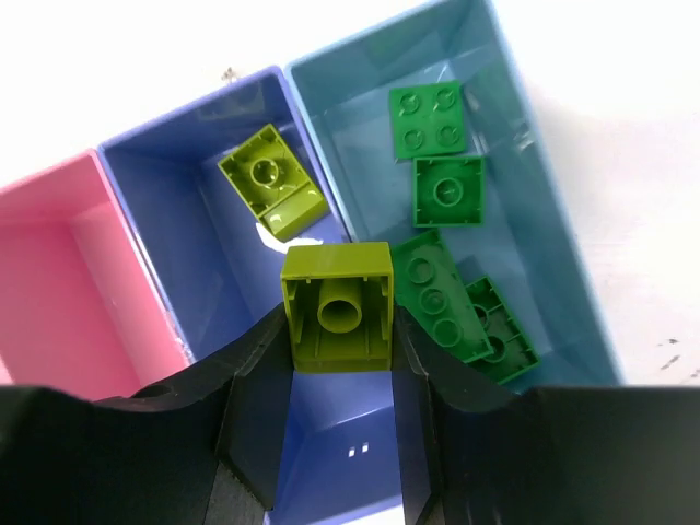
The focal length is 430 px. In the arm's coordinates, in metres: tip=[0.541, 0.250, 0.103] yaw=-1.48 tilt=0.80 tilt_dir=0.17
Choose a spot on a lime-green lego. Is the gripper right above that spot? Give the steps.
Lime-green lego: at (336, 284)
Going straight down, the gripper lands at: (342, 314)
Offset right in the image ≈ 0.001 m
Offset up in the image ≈ 0.013 m
Image right, in the arm's axes = (cos(yaw), sin(yaw)) = (cos(-1.48), sin(-1.48)) = (0.091, -0.996)
Image up, in the arm's axes = (-sin(yaw), cos(yaw)) = (0.996, 0.091)
Move = offset right · image right + offset up · image up = 0.001 · (0.091, -0.996) + 0.013 · (0.996, 0.091) = (0.013, 0.000) m
Target = tip + move = (0.541, 0.250) + (0.013, 0.000) = (0.554, 0.250) m
Length of the move = √(0.013² + 0.000²) = 0.013 m
Lined up (within 0.02 m)? 0.013 < 0.02, so yes
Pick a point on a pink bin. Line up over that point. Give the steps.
Pink bin: at (85, 330)
Going straight down, the gripper lands at: (342, 314)
Offset right in the image ≈ -0.137 m
Offset up in the image ≈ -0.022 m
Image right, in the arm's axes = (cos(yaw), sin(yaw)) = (cos(-1.48), sin(-1.48)) = (0.091, -0.996)
Image up, in the arm's axes = (-sin(yaw), cos(yaw)) = (0.996, 0.091)
Move = offset right · image right + offset up · image up = -0.137 · (0.091, -0.996) + (-0.022) · (0.996, 0.091) = (-0.034, 0.134) m
Target = tip + move = (0.541, 0.250) + (-0.034, 0.134) = (0.507, 0.384) m
Length of the move = √((-0.034)² + 0.134²) = 0.138 m
Lined up to begin with (within 0.02 m)? 0.138 ≥ 0.02, so no
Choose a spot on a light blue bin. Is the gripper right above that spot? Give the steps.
Light blue bin: at (443, 41)
Going straight down, the gripper lands at: (342, 314)
Offset right in the image ≈ 0.037 m
Offset up in the image ≈ 0.108 m
Image right, in the arm's axes = (cos(yaw), sin(yaw)) = (cos(-1.48), sin(-1.48)) = (0.091, -0.996)
Image up, in the arm's axes = (-sin(yaw), cos(yaw)) = (0.996, 0.091)
Move = offset right · image right + offset up · image up = 0.037 · (0.091, -0.996) + 0.108 · (0.996, 0.091) = (0.111, -0.027) m
Target = tip + move = (0.541, 0.250) + (0.111, -0.027) = (0.652, 0.223) m
Length of the move = √(0.111² + (-0.027)²) = 0.114 m
Lined up (within 0.02 m)? 0.114 ≥ 0.02, so no
